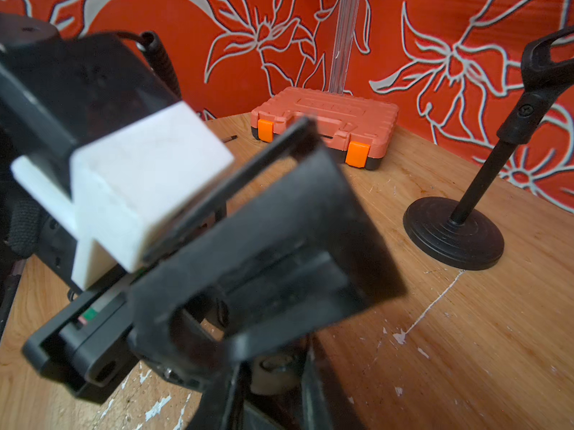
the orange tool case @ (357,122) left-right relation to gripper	right
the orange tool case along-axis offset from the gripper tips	41 cm
